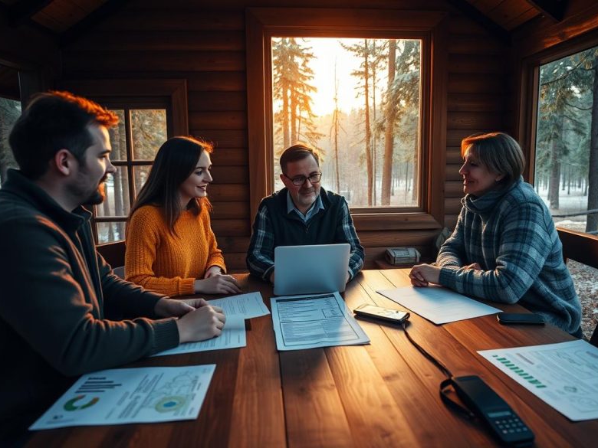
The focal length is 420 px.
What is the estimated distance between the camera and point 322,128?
365 centimetres

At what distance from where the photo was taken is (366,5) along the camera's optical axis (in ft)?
10.8

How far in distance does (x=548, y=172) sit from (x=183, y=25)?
20.3 feet

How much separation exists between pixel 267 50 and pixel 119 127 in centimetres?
132

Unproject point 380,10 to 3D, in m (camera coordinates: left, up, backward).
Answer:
(-0.64, 1.67, -3.28)

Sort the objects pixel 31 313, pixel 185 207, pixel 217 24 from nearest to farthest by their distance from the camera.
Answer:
pixel 31 313, pixel 185 207, pixel 217 24

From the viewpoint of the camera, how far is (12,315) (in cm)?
93

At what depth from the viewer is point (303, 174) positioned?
6.96ft

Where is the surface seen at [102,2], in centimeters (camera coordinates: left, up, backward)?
(142, 160, -316)

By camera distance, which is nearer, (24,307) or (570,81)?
(24,307)

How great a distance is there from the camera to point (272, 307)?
1.47 m

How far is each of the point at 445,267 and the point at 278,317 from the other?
0.73 m

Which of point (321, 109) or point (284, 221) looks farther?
point (321, 109)

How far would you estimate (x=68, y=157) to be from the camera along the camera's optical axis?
43.8 inches

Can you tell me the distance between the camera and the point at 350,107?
3621mm

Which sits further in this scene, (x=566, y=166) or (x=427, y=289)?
(x=566, y=166)

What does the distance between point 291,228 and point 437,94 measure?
1.95 meters

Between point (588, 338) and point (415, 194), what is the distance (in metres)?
1.88

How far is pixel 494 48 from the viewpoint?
11.1ft

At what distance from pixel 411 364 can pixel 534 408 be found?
0.94 feet

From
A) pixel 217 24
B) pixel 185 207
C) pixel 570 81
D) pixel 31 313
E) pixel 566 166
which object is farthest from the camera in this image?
pixel 566 166

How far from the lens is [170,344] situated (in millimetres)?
1112

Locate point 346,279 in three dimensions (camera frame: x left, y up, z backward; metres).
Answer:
(-0.19, -0.21, -1.64)
